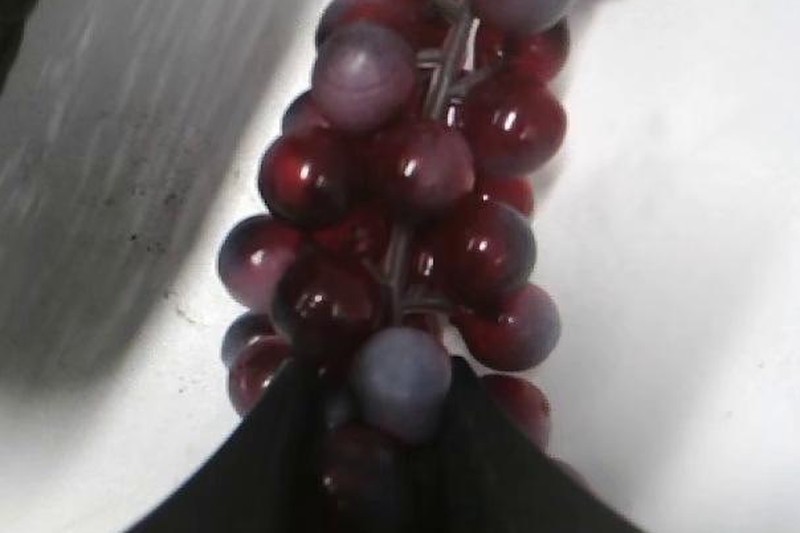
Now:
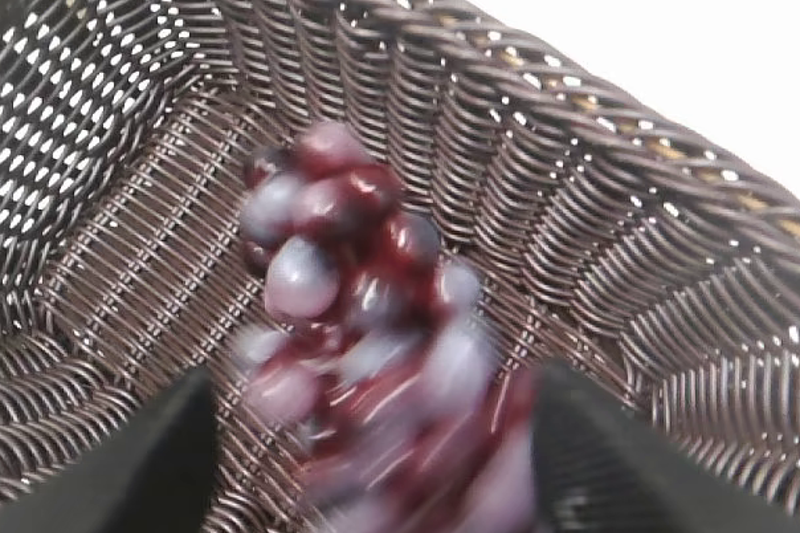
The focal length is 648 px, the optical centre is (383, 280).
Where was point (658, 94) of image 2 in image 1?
out of view
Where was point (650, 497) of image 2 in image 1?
on the gripper
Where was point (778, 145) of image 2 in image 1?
out of view
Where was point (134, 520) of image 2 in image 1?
on the gripper
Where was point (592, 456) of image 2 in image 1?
on the gripper
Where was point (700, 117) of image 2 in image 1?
out of view
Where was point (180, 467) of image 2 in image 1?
on the gripper
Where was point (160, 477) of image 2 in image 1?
on the gripper
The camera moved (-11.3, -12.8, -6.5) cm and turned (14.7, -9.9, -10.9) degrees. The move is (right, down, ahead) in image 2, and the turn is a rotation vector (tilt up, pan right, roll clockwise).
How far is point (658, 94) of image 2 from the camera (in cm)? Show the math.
In image 1: out of view, so can't triangulate
Estimated depth ~ 25.9 cm
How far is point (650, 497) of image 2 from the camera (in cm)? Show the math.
In image 1: it moves with the camera, so can't triangulate
Estimated depth ~ 7.2 cm
